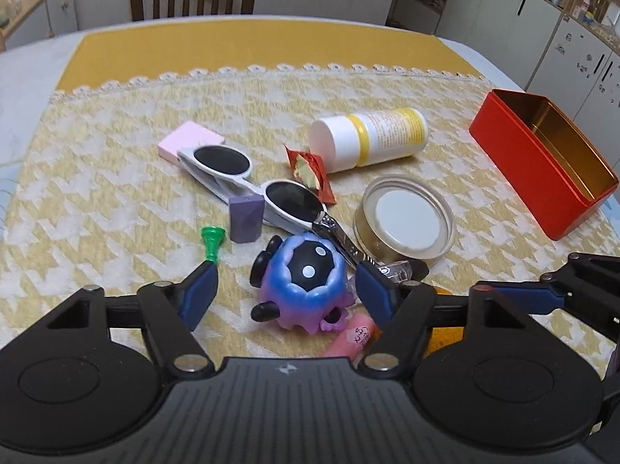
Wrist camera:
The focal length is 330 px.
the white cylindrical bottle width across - 4.3 cm
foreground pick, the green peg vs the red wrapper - the green peg
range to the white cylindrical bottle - 24.7 cm
